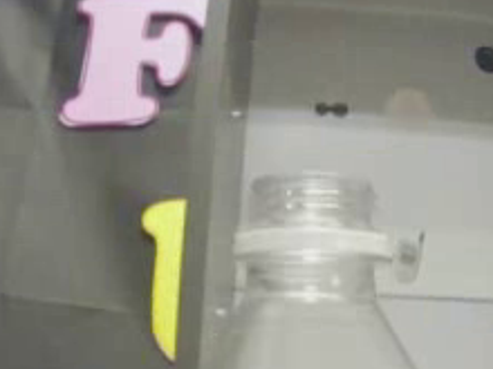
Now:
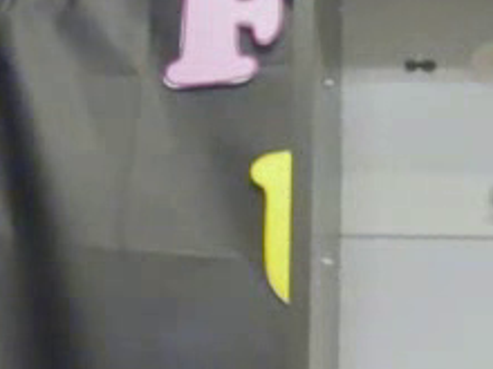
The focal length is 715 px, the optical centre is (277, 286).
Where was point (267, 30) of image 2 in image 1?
[172, 71]
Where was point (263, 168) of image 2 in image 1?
[155, 217]
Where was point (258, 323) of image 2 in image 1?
out of view
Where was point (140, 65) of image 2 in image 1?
[36, 101]
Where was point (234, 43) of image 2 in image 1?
[136, 83]
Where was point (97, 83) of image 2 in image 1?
out of view
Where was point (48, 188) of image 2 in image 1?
out of view
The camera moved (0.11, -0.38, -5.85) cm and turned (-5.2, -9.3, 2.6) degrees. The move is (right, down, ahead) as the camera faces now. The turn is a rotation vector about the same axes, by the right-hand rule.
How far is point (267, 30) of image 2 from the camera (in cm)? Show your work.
In image 1: (172, 71)
Lens distortion: too large to triangulate
Depth ≈ 118.0 cm
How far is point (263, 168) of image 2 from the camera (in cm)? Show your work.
In image 1: (155, 217)
Lens distortion: too large to triangulate
Depth ≈ 111.7 cm
